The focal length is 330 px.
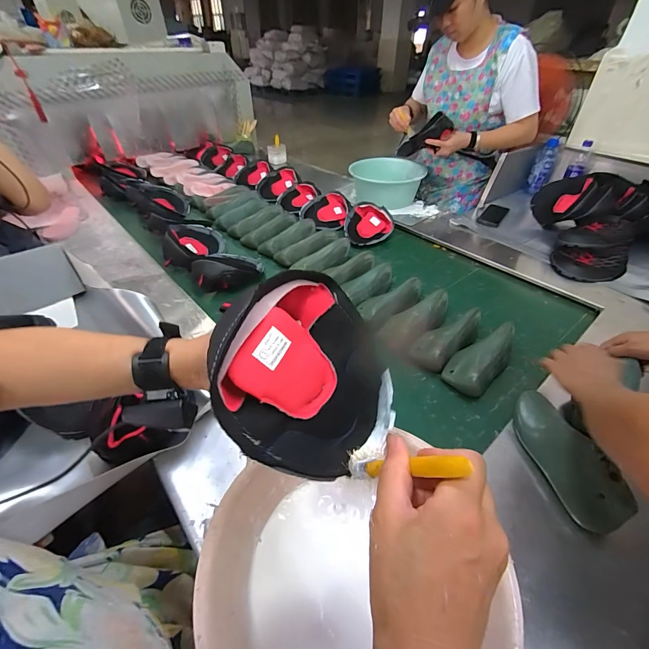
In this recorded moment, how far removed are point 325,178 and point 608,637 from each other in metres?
1.822

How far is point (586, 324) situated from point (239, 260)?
39.14 inches

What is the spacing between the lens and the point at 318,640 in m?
0.358

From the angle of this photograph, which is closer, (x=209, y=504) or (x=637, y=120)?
(x=209, y=504)

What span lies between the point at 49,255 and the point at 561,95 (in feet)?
8.553

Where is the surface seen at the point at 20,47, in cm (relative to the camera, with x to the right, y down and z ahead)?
(-125.7, -114.8, 140.9)

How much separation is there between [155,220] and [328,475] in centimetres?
116.4

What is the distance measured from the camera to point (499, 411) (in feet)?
2.152

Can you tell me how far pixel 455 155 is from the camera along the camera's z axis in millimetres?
1378

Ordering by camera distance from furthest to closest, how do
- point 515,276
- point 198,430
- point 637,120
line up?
point 637,120 > point 515,276 > point 198,430

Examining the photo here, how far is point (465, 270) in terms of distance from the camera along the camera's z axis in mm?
1057

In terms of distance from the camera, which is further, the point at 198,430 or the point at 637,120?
the point at 637,120

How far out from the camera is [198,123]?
1.979m

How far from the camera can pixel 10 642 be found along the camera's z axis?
182 mm

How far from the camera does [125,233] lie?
4.034 feet

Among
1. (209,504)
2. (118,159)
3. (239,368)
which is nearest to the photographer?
(239,368)

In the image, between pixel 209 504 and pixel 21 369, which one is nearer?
pixel 21 369

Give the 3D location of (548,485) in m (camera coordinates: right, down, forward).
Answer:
(0.351, 0.253, 0.511)

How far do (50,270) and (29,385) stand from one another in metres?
0.687

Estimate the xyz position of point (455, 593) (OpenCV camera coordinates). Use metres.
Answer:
(0.068, 0.140, 0.169)

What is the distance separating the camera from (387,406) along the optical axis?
0.340m

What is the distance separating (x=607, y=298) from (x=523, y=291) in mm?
217

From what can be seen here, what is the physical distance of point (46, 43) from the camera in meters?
1.499
